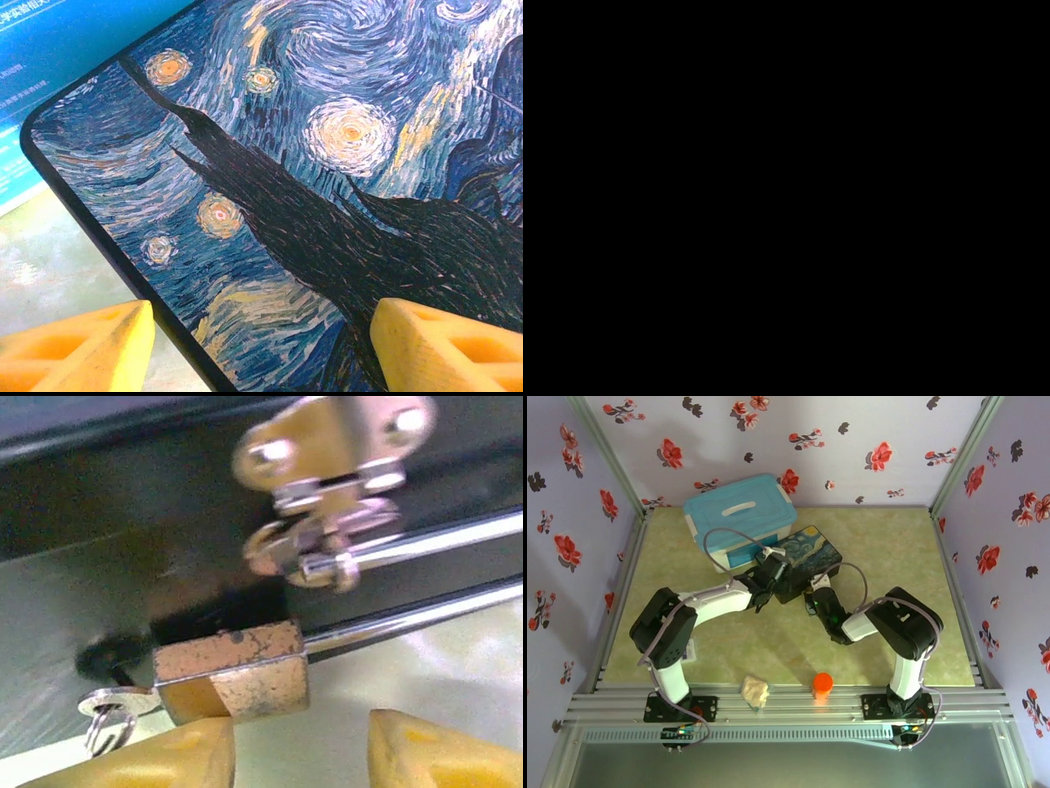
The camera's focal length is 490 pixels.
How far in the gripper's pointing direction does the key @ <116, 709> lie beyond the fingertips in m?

0.008 m.

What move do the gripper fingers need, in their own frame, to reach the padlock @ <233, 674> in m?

0.012 m to the left, 0.018 m up, 0.004 m back.

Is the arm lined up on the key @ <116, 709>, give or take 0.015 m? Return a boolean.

False

